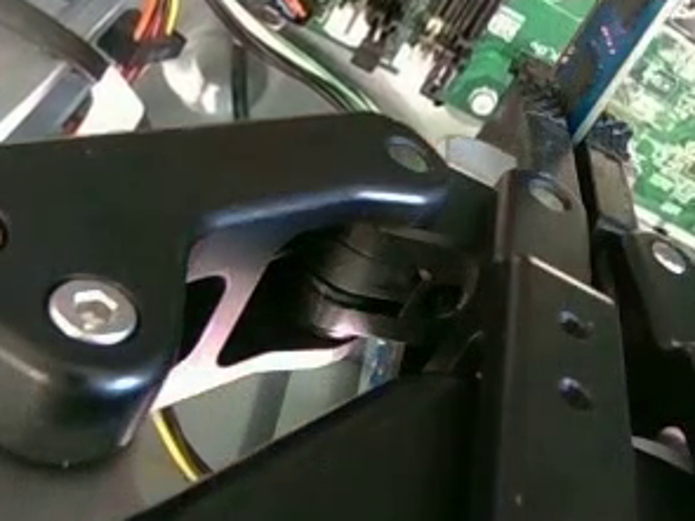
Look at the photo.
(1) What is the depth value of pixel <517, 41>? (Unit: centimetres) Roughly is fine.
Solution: 25
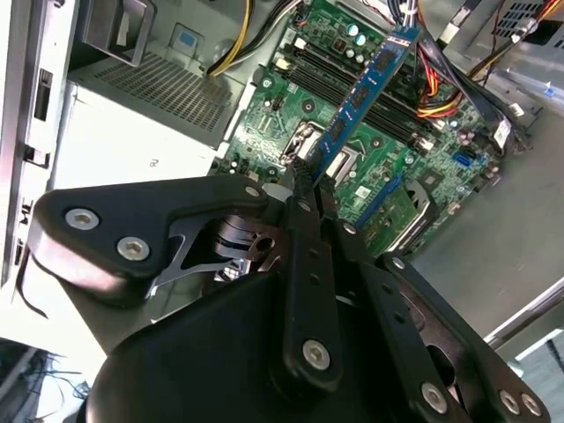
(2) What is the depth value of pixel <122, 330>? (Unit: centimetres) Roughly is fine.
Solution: 7
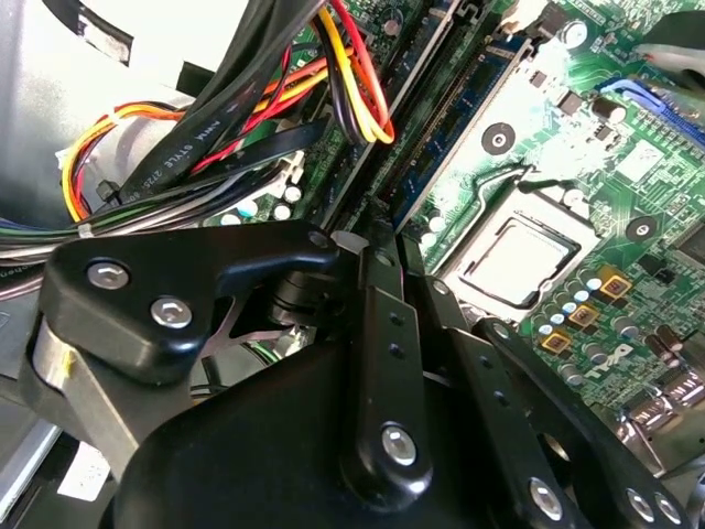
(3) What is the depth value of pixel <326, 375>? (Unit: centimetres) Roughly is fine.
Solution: 8
